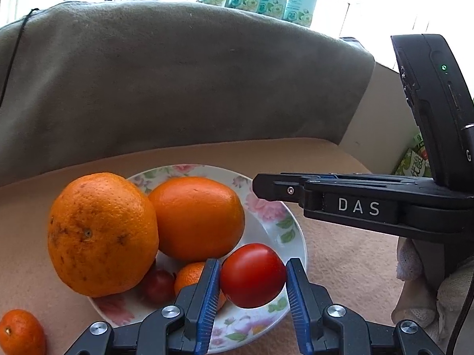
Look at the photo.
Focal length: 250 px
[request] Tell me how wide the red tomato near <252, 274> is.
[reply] It measures about 0.031 m.
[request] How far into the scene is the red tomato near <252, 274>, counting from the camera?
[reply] Close to 0.104 m.
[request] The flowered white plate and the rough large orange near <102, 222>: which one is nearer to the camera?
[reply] The rough large orange is nearer.
